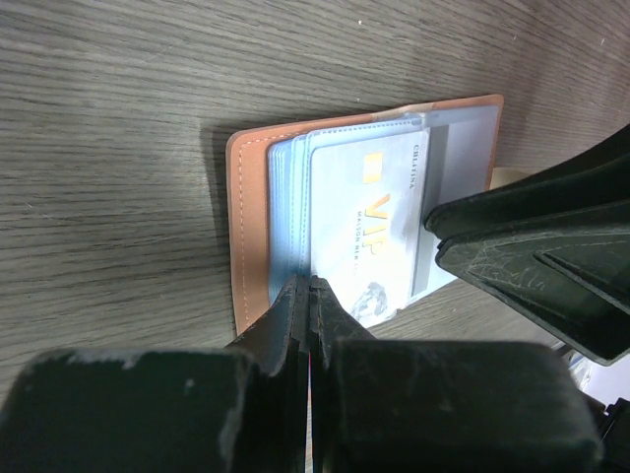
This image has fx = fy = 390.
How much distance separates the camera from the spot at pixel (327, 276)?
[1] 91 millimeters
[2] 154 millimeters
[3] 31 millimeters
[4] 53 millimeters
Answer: [2] 154 millimeters
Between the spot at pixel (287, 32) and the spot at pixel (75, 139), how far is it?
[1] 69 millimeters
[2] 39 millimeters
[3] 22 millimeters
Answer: [1] 69 millimeters
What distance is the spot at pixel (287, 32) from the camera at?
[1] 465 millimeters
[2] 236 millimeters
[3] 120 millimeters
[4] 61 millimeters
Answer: [3] 120 millimeters
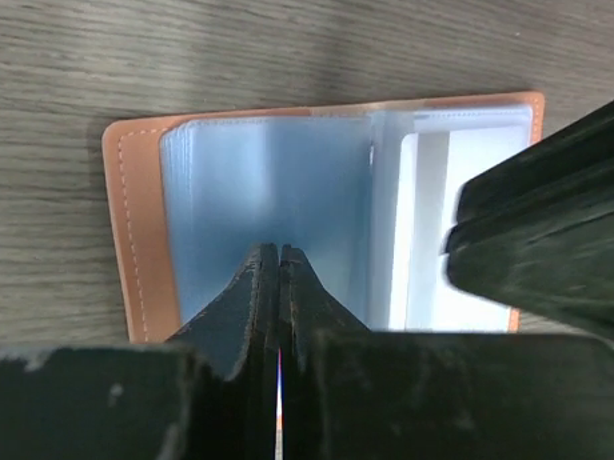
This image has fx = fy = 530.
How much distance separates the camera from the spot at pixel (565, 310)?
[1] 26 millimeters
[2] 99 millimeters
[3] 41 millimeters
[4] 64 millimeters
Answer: [2] 99 millimeters
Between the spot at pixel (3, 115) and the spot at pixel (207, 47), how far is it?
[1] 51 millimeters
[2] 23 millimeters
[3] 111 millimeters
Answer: [1] 51 millimeters
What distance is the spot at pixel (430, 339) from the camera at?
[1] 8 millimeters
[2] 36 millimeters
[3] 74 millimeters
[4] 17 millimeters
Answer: [2] 36 millimeters
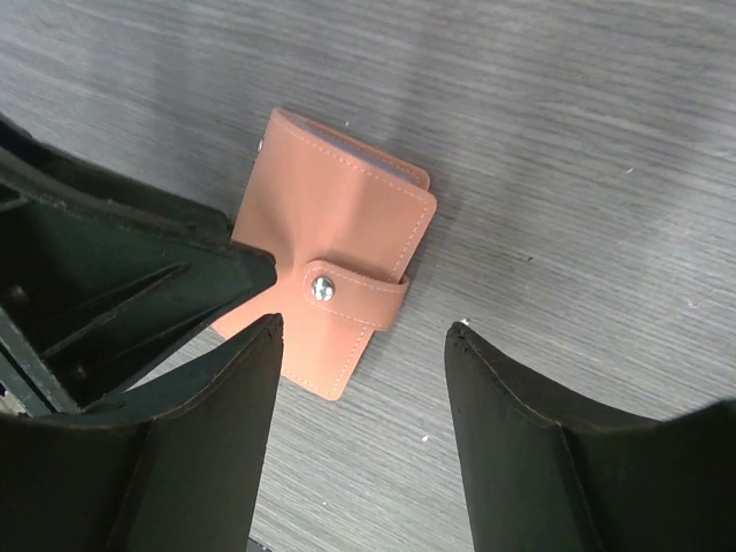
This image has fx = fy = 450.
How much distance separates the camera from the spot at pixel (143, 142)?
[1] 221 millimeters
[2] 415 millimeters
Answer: [1] 221 millimeters
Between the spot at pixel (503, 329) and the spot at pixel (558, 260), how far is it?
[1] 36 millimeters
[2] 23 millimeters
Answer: [1] 36 millimeters
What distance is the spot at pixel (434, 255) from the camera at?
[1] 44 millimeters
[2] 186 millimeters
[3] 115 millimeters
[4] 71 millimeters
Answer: [2] 186 millimeters
